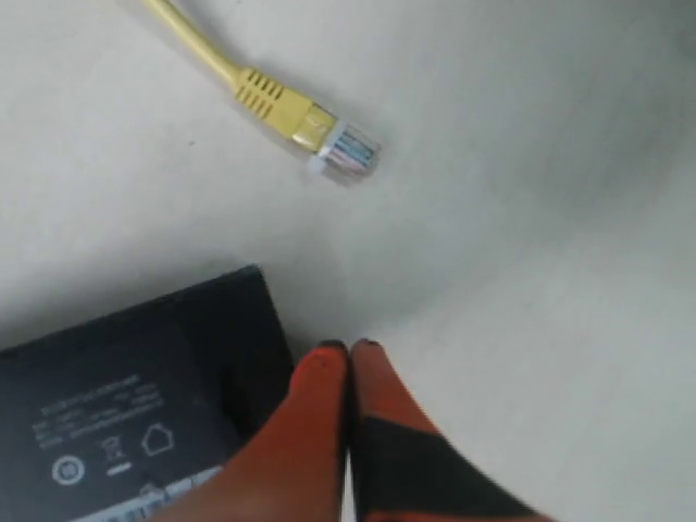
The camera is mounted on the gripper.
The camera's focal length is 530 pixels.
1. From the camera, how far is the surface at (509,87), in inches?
6.1 inches.
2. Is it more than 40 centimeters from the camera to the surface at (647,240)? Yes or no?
No.
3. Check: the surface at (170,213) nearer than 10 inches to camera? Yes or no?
Yes.
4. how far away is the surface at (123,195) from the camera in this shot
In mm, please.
132 millimeters.
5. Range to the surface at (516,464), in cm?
15.6 centimeters.
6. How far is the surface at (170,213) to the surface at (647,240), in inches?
5.5 inches.
